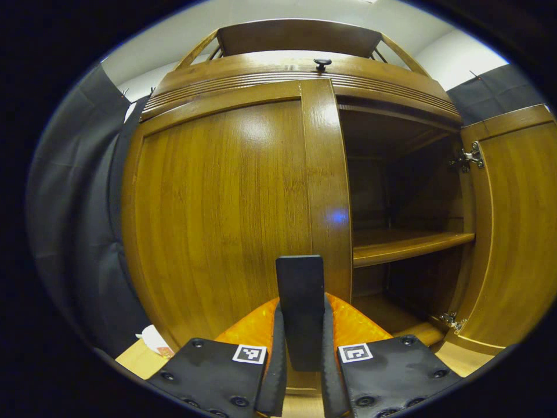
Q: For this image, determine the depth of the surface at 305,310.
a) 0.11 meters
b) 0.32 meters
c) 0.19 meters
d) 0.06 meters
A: a)
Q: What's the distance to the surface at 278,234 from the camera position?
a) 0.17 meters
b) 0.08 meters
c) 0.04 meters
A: a)
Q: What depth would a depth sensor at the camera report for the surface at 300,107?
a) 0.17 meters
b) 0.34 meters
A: a)
